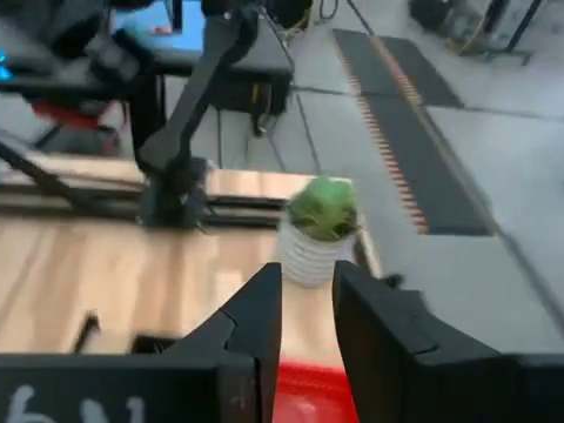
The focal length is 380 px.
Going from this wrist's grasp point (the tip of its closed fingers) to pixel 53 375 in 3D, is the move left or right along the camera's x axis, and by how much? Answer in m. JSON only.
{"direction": "left", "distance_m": 0.027}

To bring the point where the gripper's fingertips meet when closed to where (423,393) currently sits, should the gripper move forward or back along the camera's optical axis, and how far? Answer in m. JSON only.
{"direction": "back", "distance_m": 0.051}

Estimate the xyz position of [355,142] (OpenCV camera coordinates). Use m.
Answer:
(0.444, -0.417, 2.319)

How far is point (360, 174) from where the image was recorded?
82.98 inches

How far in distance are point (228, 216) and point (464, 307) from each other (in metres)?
1.274

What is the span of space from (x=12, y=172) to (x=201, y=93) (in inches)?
17.91

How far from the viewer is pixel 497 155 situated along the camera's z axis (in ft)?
8.034

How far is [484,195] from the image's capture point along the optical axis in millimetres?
2154

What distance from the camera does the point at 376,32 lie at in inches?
136.67

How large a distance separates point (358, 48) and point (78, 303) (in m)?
3.303

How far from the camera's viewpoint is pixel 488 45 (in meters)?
3.363

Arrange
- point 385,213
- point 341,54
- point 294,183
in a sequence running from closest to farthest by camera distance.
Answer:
point 294,183, point 385,213, point 341,54

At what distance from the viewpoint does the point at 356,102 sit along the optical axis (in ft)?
8.744

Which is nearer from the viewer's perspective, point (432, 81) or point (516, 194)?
point (516, 194)

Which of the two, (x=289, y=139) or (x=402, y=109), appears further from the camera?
(x=402, y=109)

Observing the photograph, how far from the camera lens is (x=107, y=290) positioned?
0.622 m

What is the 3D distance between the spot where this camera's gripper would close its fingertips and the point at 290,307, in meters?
0.568

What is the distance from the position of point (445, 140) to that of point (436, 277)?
45.92 inches

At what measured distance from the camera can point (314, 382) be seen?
46.9 cm

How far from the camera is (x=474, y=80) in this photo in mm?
3198

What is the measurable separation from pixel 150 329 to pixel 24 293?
218 mm

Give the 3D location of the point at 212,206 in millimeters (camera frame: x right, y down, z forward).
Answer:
(-144, -11, 772)

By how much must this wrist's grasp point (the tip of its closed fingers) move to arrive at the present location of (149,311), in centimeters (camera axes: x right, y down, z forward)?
(-22.2, 14.5, 49.8)

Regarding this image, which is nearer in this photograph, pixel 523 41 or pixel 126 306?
pixel 126 306

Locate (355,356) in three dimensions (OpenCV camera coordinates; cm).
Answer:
(1.7, 3.4, 8.8)

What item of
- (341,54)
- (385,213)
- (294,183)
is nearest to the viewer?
(294,183)

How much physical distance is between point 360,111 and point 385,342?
8.718ft
